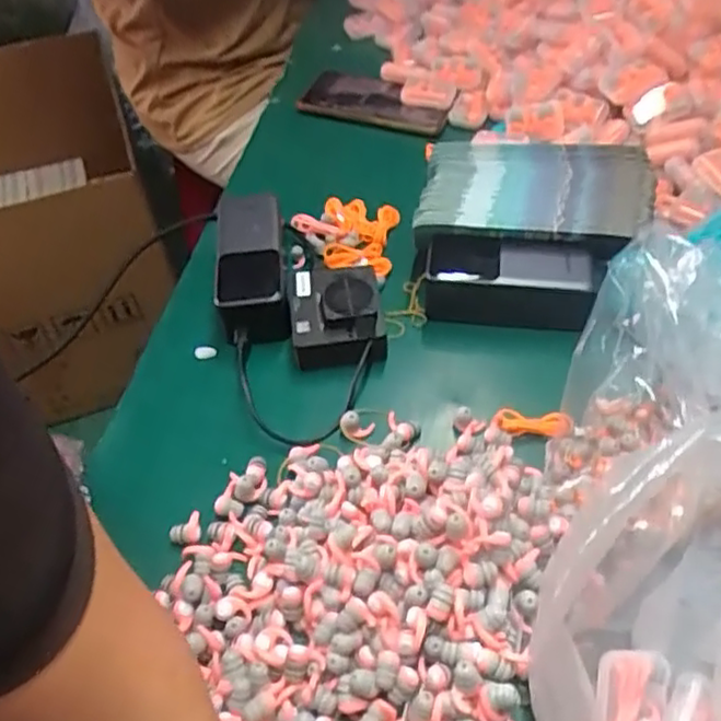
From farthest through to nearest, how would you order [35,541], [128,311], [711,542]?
1. [128,311]
2. [711,542]
3. [35,541]

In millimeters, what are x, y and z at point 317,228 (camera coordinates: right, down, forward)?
(-39, -121, 653)

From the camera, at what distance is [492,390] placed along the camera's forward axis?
547 millimetres

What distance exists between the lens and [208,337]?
23.36 inches

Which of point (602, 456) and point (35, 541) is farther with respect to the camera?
point (602, 456)

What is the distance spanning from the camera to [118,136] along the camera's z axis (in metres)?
1.599

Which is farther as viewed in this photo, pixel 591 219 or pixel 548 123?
pixel 548 123

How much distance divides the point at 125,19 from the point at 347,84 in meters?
0.501

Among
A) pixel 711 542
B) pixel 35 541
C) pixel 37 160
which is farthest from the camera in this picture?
pixel 37 160

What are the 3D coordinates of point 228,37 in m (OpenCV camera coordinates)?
(-0.193, -0.470, 1.043)

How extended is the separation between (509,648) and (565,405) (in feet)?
0.538

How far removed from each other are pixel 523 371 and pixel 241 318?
22.8 centimetres

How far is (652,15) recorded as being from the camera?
670 mm

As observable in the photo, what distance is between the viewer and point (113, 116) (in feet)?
5.221

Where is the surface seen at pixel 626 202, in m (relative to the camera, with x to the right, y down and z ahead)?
(0.204, -0.121, 0.546)

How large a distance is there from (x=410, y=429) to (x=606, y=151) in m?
0.296

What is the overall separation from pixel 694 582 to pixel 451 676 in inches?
5.58

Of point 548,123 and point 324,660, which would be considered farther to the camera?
point 548,123

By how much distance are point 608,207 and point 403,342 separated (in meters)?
0.192

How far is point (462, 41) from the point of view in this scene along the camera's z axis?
2.540ft

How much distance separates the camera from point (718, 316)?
1.353ft

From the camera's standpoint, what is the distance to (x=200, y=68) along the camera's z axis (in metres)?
1.073

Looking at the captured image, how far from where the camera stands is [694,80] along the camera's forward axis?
655 mm
